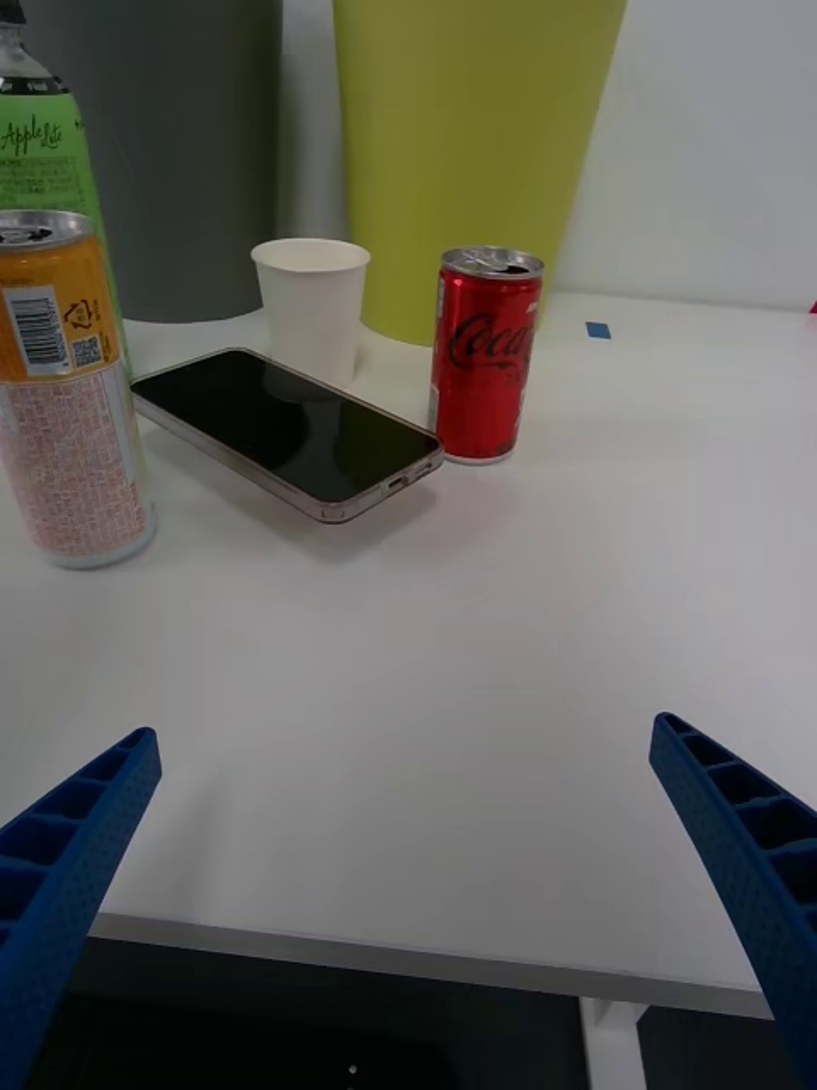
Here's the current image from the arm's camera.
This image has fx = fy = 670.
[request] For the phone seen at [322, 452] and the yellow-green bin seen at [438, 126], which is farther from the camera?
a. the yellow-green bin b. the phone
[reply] a
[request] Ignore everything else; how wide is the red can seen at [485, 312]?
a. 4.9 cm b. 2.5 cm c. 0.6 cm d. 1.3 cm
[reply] a
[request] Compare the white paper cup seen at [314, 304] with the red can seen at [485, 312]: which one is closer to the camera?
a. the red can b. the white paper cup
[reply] a
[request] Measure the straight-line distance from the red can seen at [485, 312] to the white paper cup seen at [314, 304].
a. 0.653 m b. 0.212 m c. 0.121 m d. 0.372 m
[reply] c
